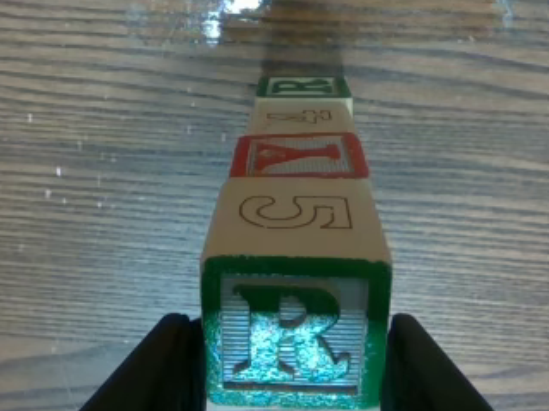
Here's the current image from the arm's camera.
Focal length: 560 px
How wide is the green-bordered cube at [296, 253], for grasping purposes, in inches? Number only.
=> 1.2
How much distance separates the camera from the green-bordered cube at [296, 253], in inches? Number only.
=> 3.5
